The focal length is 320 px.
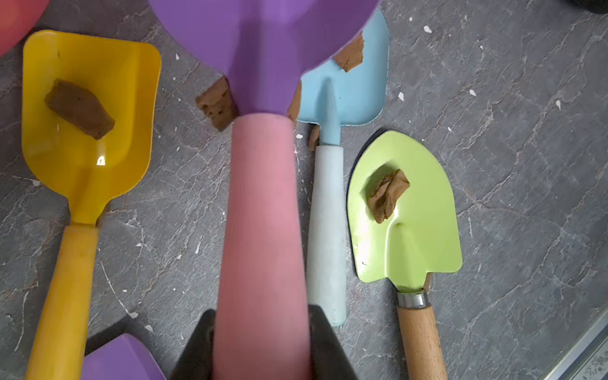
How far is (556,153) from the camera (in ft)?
0.915

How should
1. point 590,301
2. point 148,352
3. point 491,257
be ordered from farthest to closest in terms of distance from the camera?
point 590,301 > point 491,257 > point 148,352

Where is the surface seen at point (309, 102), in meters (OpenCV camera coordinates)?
(0.003, -0.055, 0.207)

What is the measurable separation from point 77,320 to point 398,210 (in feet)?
0.657

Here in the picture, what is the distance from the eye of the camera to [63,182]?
0.165 m

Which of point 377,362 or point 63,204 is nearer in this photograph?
point 63,204

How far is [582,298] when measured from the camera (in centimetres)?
30.1

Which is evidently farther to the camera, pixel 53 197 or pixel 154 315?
pixel 154 315

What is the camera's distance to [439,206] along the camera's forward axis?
23.6 cm

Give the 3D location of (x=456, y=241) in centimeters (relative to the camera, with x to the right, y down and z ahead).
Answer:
(10.2, 3.1, 24.0)

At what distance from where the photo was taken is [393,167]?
0.231m

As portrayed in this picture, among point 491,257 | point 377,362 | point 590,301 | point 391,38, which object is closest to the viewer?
point 391,38

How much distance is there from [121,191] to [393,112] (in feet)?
0.611

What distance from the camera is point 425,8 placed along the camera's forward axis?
0.230 meters

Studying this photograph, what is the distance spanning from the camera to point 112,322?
19.0 centimetres

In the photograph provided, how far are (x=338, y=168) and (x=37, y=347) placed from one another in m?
0.181

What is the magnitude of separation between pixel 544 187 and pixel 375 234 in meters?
0.149

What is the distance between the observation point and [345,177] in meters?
0.225

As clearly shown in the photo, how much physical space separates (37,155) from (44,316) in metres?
0.078

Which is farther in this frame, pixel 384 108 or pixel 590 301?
pixel 590 301

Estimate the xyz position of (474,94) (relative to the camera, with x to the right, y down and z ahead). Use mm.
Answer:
(125, -68, 251)

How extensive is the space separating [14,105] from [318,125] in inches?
7.15

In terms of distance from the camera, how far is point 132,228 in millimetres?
187
